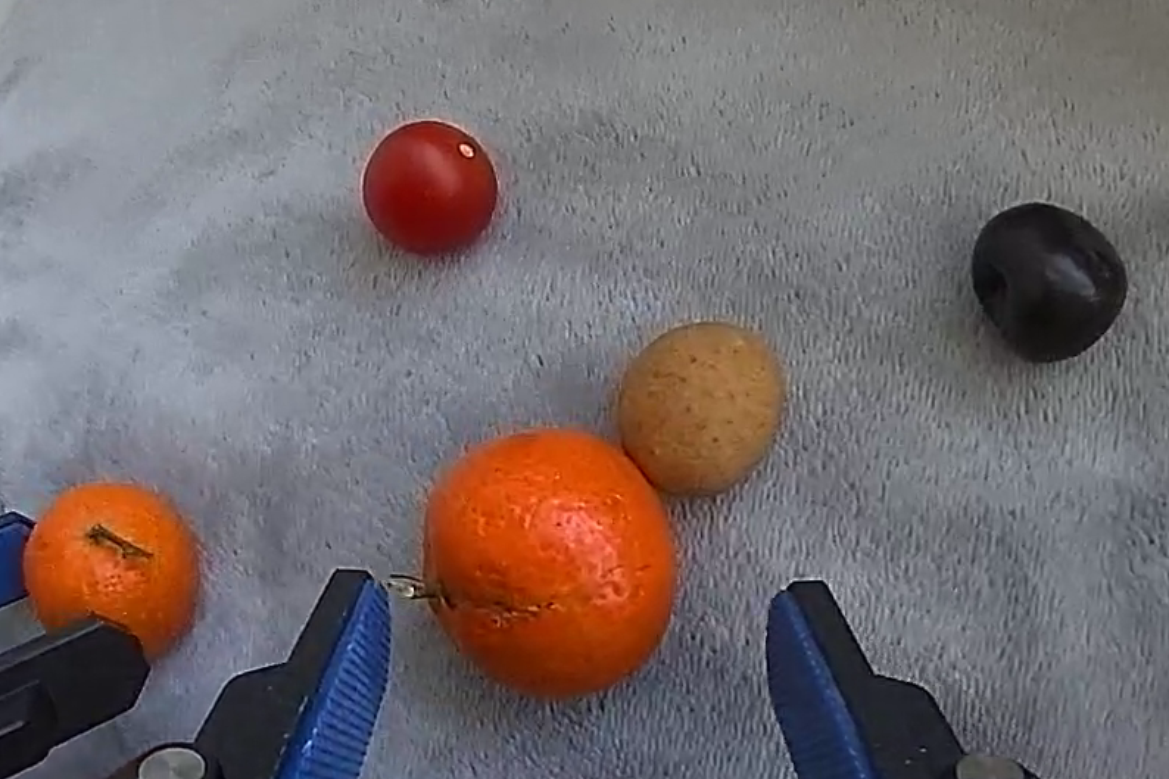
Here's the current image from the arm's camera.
> Which is the wider of the two in real life, the large orange at [549, 557] or the dark cherry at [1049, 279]?
a: the large orange b: the dark cherry
a
> Measured from the dark cherry, is the large orange at [549, 557] up or down in the camera frame?
a: down b: up
a
> Compared with the dark cherry, is the large orange at [549, 557] further right or left in the photo?
a: left b: right
a
